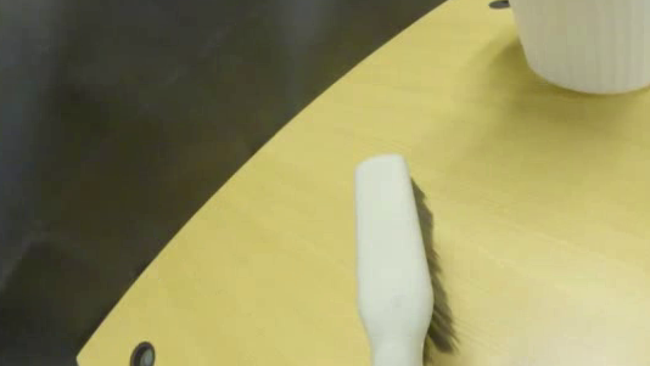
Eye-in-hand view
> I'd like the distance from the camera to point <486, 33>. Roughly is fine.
520 millimetres
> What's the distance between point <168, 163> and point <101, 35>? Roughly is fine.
196 millimetres
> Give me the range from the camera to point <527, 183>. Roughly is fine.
310 millimetres
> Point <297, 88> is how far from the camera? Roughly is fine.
535 millimetres
